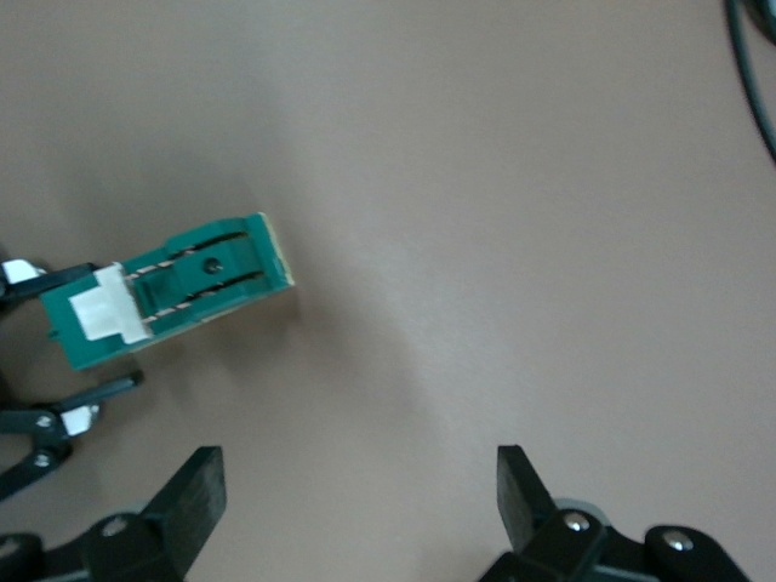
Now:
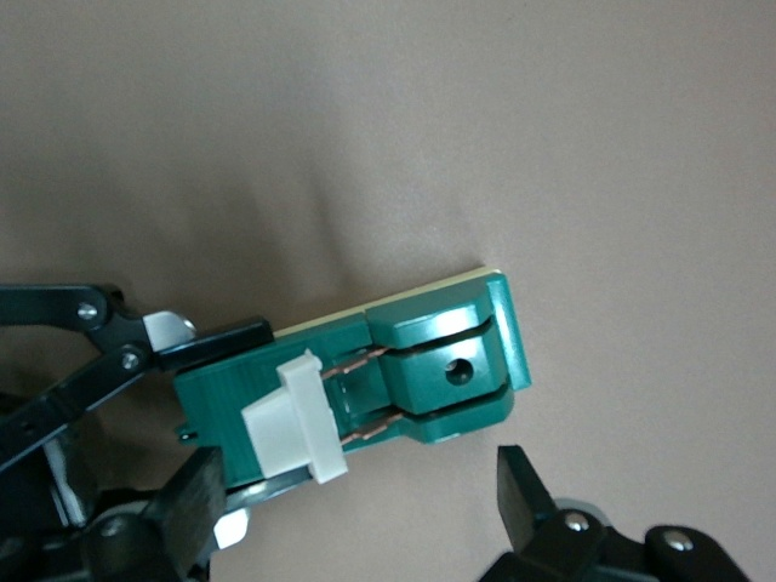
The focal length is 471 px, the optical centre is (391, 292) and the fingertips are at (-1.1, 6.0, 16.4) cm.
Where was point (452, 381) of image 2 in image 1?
[208, 272]
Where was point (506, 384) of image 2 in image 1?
[252, 275]
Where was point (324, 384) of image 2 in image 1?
[126, 282]
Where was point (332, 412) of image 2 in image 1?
[133, 299]
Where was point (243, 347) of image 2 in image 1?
[83, 273]
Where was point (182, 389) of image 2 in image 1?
[45, 303]
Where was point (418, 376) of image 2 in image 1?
[184, 271]
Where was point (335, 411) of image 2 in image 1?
[137, 300]
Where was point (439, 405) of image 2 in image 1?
[201, 288]
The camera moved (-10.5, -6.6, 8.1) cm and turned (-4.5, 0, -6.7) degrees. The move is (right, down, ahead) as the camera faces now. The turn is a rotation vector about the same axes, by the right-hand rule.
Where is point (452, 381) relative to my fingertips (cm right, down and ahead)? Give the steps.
Same point in image 1: (208, 272)
Lens distortion: small
Corrected for the turn = (208, 272) rotated by (4.5, 0, 6.7) degrees = (212, 213)
Parallax in x = 212 − 452 = -240 px
Pixels from centre = 212 − 391 = -179 px
Depth = (focal length × move right − pixels from centre × move ahead) ÷ parallax = (471 × (-10.5) − (-179) × 8.1) ÷ (-240) = (-4945.5 − (-1449.9)) ÷ (-240) = -3495.6 ÷ (-240) = 14.6 cm
Right of the camera = (x − centre x) × depth ÷ focal length = (452 − 391) × 14.6 ÷ 471 = 1.9 cm
Down from the camera = (y − centre y) × depth ÷ focal length = (381 − 292) × 14.6 ÷ 471 = 2.8 cm
From the fingertips = (right, down, depth) − fingertips = (1.9, 2.8, 14.6) − (-1.1, 6.0, 16.4) = (3.0, -3.2, -1.8) cm
If I closed now, would that point be between the fingertips? no
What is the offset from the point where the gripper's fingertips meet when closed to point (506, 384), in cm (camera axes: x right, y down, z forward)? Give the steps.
Same point in image 1: (252, 275)
Lens distortion: small
Corrected for the turn = (252, 275) rotated by (4.5, 0, 6.7) degrees = (256, 222)
Parallax in x = 256 − 506 = -250 px
Pixels from centre = 256 − 391 = -135 px
Depth = (focal length × move right − pixels from centre × move ahead) ÷ parallax = (471 × (-10.5) − (-135) × 8.1) ÷ (-250) = (-4945.5 − (-1093.5)) ÷ (-250) = -3852 ÷ (-250) = 15.4 cm
Right of the camera = (x − centre x) × depth ÷ focal length = (506 − 391) × 15.4 ÷ 471 = 3.8 cm
Down from the camera = (y − centre y) × depth ÷ focal length = (384 − 292) × 15.4 ÷ 471 = 3.0 cm
From the fingertips = (right, down, depth) − fingertips = (3.8, 3.0, 15.4) − (-1.1, 6.0, 16.4) = (4.9, -3.0, -1.0) cm
If I closed now, would that point be between the fingertips? no
